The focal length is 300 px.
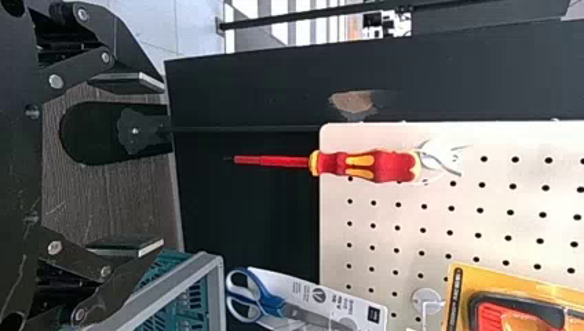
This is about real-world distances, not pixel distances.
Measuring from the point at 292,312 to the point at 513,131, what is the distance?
31.7 centimetres

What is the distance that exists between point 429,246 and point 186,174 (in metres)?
0.388

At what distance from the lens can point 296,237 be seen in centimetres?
46.4

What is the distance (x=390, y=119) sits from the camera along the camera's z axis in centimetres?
38.3

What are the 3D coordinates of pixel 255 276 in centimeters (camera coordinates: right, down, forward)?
(-4.6, 14.0, 37.2)

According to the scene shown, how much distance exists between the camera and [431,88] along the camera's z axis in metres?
0.367

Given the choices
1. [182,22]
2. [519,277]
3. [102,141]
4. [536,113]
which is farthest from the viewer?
[182,22]

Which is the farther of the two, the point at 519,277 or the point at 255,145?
the point at 255,145

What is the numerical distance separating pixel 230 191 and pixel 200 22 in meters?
1.128

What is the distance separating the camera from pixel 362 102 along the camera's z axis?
0.390m

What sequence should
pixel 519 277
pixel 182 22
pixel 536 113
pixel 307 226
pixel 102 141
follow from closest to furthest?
pixel 519 277, pixel 536 113, pixel 102 141, pixel 307 226, pixel 182 22

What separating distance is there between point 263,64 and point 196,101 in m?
0.129

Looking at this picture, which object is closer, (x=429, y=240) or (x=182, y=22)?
(x=429, y=240)

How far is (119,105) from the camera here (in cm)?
41.2

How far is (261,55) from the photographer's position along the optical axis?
0.438 m

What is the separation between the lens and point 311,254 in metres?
0.459

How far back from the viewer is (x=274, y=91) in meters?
0.435

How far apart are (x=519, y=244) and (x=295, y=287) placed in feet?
0.840

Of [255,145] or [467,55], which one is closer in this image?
[467,55]

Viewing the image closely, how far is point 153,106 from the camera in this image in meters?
0.470

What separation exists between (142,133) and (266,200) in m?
0.214

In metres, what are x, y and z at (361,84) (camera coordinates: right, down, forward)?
(0.092, -0.106, 0.395)

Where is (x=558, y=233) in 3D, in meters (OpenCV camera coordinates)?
(0.282, 0.073, 0.313)
